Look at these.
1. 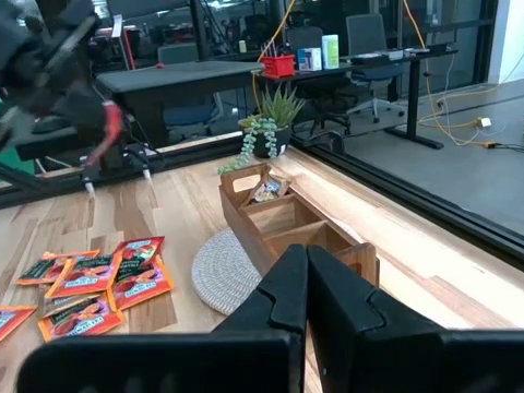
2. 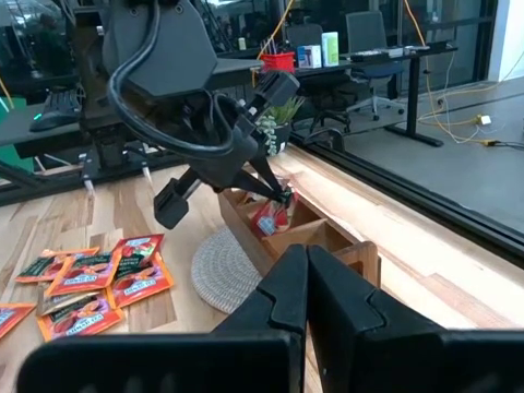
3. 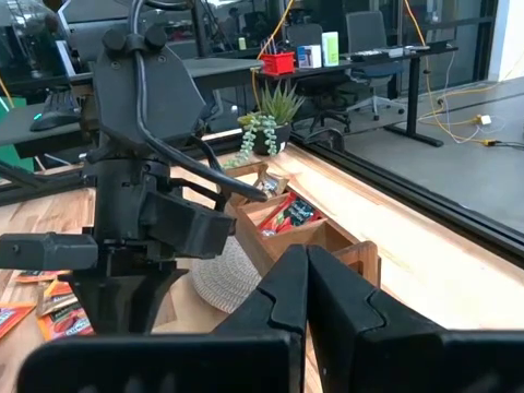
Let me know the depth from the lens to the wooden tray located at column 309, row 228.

roughly 34.7 centimetres

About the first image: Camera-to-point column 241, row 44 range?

roughly 352.3 centimetres

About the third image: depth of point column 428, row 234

roughly 40.3 centimetres

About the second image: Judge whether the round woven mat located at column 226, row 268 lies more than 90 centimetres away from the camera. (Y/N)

N

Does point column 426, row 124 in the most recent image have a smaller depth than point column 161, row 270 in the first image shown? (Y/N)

N

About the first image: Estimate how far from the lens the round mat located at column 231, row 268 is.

roughly 39.2 centimetres

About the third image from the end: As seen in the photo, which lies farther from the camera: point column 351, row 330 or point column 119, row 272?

point column 119, row 272

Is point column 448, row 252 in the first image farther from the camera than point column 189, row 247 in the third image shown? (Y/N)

Y

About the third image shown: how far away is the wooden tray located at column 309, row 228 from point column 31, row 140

roughly 85.3 centimetres

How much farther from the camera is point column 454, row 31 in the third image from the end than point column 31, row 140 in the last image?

373.9 centimetres

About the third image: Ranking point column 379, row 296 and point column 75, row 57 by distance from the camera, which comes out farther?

point column 75, row 57

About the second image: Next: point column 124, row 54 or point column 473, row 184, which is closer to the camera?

point column 124, row 54

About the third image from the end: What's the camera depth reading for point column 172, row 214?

roughly 54.6 centimetres

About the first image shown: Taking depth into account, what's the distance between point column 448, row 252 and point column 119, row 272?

roughly 37.1 centimetres

